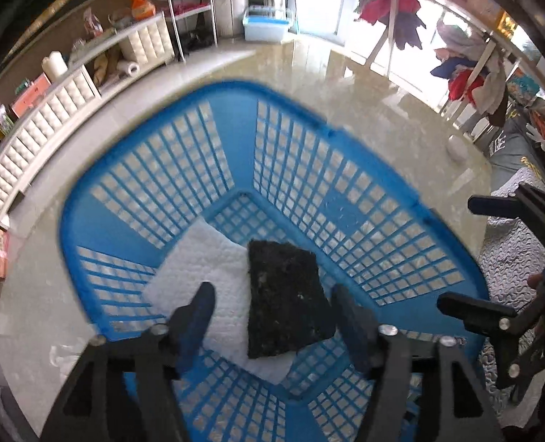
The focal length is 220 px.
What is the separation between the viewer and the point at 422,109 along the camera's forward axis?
34.5 centimetres

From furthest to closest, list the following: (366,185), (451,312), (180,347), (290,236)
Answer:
(290,236), (366,185), (451,312), (180,347)

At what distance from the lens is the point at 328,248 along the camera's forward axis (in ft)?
0.671

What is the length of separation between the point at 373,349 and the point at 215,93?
17.9 cm

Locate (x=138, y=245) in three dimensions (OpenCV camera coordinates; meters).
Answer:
(-0.117, 0.021, 0.168)

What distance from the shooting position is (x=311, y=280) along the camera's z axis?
172mm

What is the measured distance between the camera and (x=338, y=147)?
122mm

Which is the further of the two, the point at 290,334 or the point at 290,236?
the point at 290,236

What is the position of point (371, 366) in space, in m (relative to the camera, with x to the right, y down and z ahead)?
(0.034, 0.048, 0.057)

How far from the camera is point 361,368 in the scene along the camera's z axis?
63mm

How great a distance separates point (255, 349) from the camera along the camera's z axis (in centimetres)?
13.1

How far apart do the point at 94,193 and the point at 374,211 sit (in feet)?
0.607

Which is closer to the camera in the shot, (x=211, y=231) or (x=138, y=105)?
(x=211, y=231)

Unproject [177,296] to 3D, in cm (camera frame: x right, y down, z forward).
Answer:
(-6.9, 5.4, 14.2)

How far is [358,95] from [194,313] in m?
0.418

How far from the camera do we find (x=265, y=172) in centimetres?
20.3

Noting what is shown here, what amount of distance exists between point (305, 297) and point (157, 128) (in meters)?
0.164

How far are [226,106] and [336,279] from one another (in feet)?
0.613

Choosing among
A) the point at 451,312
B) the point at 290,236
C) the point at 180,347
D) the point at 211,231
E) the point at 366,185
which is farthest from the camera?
the point at 290,236

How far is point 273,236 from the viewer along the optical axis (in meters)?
0.227

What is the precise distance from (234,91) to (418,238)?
16.1 cm

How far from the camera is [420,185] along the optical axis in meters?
0.262
